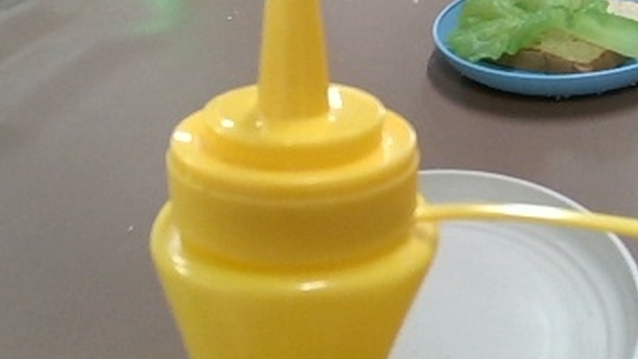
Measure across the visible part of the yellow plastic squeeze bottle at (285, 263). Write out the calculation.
Actual size ≈ 3.9 cm
Opposite edges: (156, 219), (409, 307)
Size in pixels = √((409 - 156)² + (307 - 219)²) = 268 px
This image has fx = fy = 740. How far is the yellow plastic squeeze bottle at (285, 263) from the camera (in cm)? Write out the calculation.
Depth = focal length · actual size / size in pixels = 740 · 3.9 / 268 = 10.8 cm
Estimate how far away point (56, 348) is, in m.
0.377
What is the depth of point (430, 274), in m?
0.370
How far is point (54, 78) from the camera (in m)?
0.684
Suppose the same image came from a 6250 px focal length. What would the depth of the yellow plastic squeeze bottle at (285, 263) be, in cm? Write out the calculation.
Depth = focal length · actual size / size in pixels = 6250 · 3.9 / 268 = 91.0 cm
